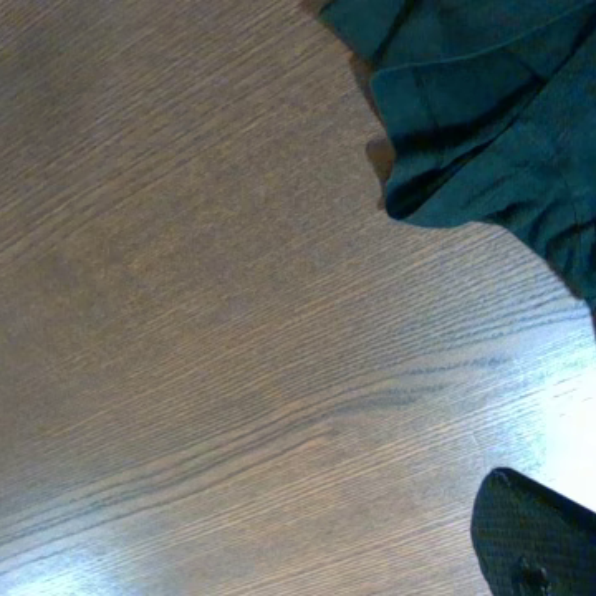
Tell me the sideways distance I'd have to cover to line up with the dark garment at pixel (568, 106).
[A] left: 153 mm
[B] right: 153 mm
B
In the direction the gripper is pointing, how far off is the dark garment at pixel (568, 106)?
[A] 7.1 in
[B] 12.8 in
A
